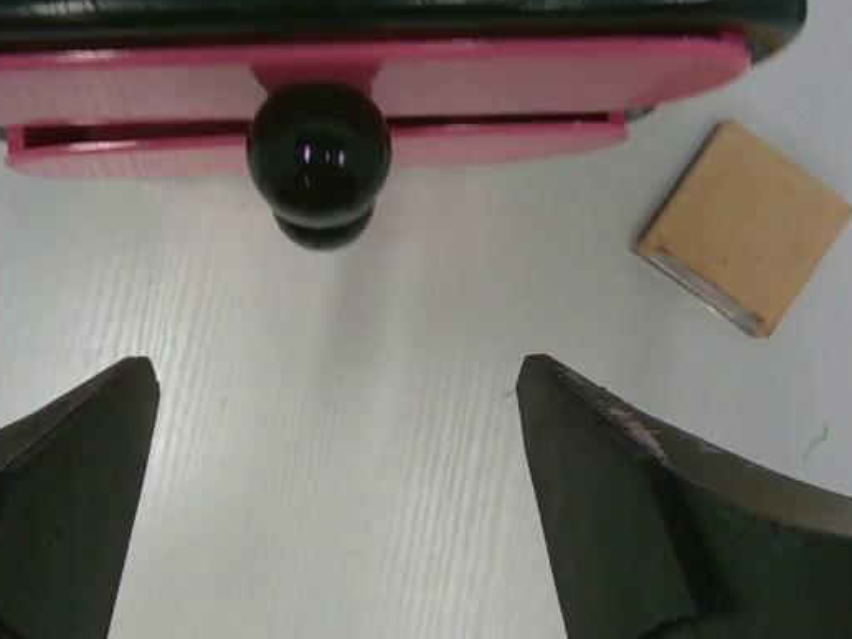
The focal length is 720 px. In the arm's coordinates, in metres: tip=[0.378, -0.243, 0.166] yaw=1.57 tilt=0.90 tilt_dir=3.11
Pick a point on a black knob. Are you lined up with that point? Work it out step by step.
Black knob: at (316, 141)
Going straight down, the gripper lands at: (324, 335)
Error right in the image: about -0.004 m
Error up in the image: about 0.047 m
Image right, in the arm's axes = (cos(yaw), sin(yaw)) = (cos(1.57), sin(1.57)) = (0.001, 1.000)
Image up, in the arm's axes = (-sin(yaw), cos(yaw)) = (-1.000, 0.001)
Move = error right * image right + error up * image up = -0.004 * (0.001, 1.000) + 0.047 * (-1.000, 0.001) = (-0.047, -0.004) m
Target = tip + move = (0.378, -0.243) + (-0.047, -0.004) = (0.331, -0.247) m
Length of the move = sqrt((-0.047)^2 + (-0.004)^2) = 0.047 m
Lined up (within 0.02 m)? 0.047 >= 0.02, so no
